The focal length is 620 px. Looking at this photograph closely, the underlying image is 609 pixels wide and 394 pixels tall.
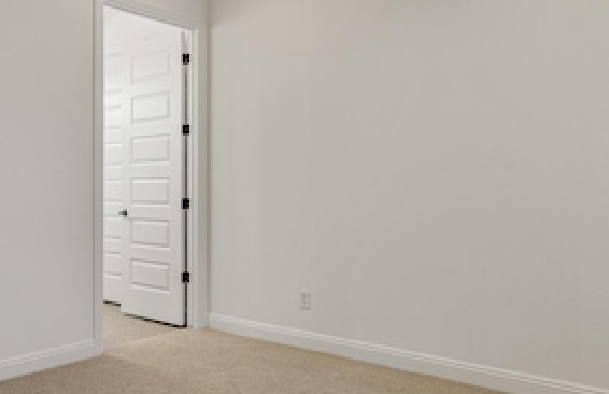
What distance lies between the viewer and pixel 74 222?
3.96 meters

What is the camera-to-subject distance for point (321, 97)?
426cm

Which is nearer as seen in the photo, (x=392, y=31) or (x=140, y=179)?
(x=392, y=31)

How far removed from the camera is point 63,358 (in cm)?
389

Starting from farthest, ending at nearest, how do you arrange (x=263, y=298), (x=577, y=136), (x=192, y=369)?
(x=263, y=298)
(x=192, y=369)
(x=577, y=136)

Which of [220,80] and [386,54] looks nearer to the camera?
[386,54]

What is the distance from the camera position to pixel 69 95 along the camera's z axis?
391 centimetres

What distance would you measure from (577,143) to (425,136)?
88cm

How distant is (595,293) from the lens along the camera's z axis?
3164mm

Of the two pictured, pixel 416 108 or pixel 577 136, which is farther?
pixel 416 108

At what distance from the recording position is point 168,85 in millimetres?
5054

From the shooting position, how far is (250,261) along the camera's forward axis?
4651 millimetres

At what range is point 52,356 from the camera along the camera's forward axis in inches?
151

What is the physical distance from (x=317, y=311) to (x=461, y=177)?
1.38m

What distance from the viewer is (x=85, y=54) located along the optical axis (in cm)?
399

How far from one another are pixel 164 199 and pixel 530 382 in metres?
3.09

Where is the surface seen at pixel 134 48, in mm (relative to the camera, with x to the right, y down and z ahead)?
(-1523, -1329, 5454)

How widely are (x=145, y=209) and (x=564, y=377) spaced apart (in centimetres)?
349

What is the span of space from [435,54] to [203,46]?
2002 mm

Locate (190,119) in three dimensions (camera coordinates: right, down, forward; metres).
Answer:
(-0.92, -0.62, 4.90)

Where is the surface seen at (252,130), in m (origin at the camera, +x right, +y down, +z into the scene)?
(-0.39, -0.51, 4.63)

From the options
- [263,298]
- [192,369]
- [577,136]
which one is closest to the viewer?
[577,136]

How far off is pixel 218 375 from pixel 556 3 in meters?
2.82
